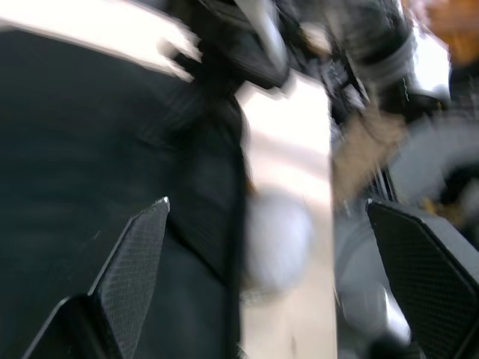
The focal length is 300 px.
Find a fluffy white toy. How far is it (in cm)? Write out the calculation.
Location: (280, 227)
Opposite edges: (246, 240), (311, 243)
Apparent size = √((311 - 246)² + (243 - 240)²) = 65 px
True size ≈ 5.4 cm
Depth = focal length · true size / apparent size = 300 · 5.4 / 65 = 24.9 cm
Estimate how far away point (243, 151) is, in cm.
31.8
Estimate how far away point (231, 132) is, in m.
0.291
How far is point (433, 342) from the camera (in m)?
0.069
